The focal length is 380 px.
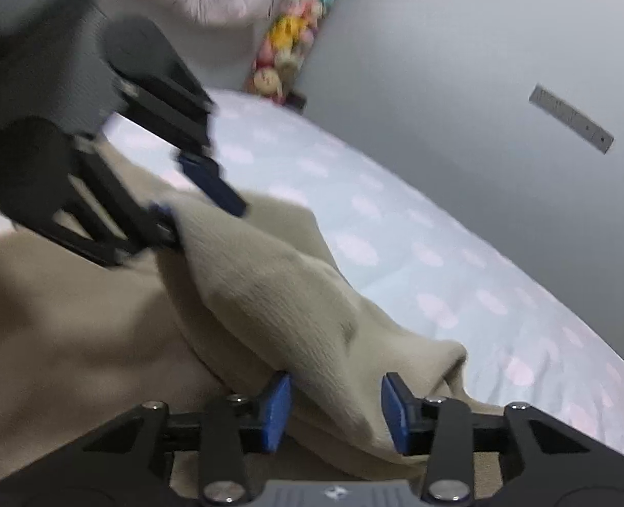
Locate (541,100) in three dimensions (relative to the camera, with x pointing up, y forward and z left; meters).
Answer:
(0.680, 1.329, -0.959)

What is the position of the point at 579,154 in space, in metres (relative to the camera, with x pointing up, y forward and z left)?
(0.444, 1.270, -1.095)

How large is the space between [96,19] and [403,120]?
1.724 metres

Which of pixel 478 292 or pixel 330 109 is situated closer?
pixel 478 292

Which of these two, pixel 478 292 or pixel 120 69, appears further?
pixel 478 292

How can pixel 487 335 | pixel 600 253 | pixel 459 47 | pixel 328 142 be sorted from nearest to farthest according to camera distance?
pixel 487 335, pixel 328 142, pixel 600 253, pixel 459 47

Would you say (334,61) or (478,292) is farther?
(334,61)

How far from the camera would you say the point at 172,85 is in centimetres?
21.6

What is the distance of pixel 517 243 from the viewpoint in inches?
58.37

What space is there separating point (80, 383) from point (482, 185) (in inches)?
65.26

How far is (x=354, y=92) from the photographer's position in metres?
1.844

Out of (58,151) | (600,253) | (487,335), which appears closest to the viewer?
(58,151)

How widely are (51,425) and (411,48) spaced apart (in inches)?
75.41

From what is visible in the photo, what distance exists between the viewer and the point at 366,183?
0.864 meters

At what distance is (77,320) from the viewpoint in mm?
256

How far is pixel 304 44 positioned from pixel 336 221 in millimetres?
1635

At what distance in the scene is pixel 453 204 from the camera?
163.9 cm

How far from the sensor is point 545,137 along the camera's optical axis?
135.1 cm

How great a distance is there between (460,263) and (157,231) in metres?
0.638

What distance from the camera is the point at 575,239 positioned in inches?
52.11

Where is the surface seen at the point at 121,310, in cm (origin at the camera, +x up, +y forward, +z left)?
(-4.4, 28.3, 15.6)

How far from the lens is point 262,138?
83.6cm
